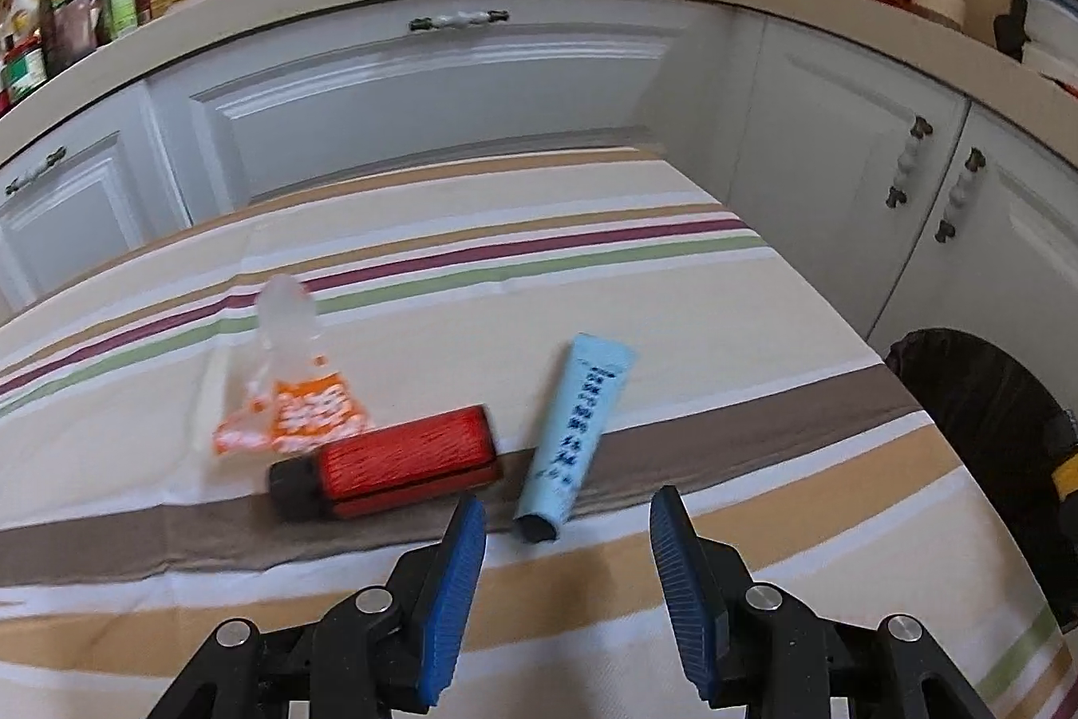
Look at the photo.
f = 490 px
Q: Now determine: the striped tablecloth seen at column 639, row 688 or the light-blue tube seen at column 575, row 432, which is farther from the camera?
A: the light-blue tube
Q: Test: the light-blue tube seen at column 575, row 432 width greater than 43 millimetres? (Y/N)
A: N
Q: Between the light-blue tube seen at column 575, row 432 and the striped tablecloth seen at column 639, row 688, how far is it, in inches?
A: ~3.0 inches
